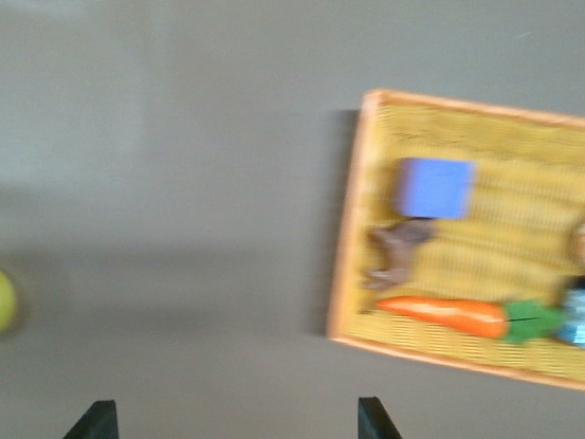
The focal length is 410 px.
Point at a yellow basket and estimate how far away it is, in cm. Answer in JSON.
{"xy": [537, 182], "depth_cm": 48.5}
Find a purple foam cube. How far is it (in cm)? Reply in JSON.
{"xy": [435, 184], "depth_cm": 43.7}
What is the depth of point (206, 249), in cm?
52.8
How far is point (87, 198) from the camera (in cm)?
53.1
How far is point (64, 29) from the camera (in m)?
0.508
